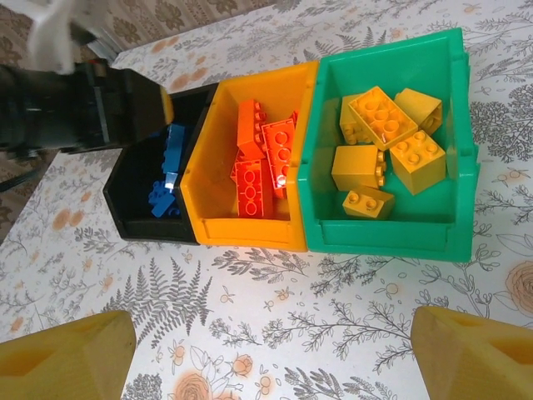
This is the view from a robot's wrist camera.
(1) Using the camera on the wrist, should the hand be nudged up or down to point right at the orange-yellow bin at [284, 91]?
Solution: Up
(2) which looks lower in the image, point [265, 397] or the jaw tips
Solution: Point [265, 397]
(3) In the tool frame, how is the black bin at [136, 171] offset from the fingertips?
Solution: Left by 16.4 cm, down by 6.7 cm, forward by 31.2 cm
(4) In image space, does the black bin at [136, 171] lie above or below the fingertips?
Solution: Above
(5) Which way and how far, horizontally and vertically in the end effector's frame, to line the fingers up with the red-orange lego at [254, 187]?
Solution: Left by 1.4 cm, down by 5.6 cm
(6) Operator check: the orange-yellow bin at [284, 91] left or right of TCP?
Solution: Right
